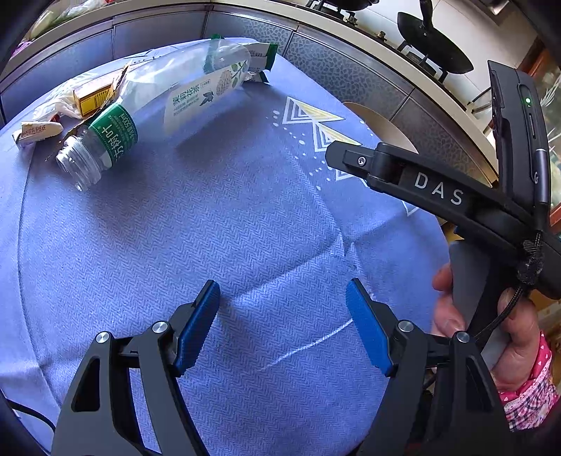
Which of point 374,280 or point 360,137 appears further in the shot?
point 360,137

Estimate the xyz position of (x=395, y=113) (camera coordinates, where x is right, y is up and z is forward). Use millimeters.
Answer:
(310, 319, 468)

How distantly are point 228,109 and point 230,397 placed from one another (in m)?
0.247

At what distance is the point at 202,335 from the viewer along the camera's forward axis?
0.282 ft

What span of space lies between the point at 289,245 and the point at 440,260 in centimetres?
19.5

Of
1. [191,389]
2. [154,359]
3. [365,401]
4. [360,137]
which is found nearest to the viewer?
[154,359]

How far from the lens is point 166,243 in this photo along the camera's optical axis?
12.3cm

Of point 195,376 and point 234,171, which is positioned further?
point 234,171

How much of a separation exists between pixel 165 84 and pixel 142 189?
8.0 centimetres

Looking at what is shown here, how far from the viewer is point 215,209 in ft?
0.473

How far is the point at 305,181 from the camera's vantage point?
18.2 centimetres

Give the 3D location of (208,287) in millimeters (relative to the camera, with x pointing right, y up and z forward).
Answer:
(-39, -30, 107)

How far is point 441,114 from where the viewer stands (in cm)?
39.2

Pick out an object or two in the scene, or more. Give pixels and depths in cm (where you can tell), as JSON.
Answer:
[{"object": "blue-clothed tabletop", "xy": [245, 228], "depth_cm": 14.6}, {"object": "small yellow box", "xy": [93, 96]}]

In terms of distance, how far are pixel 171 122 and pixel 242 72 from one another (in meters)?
0.106

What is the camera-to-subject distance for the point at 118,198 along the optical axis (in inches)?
4.77

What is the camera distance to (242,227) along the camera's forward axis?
0.478 feet

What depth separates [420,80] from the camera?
1.158 ft
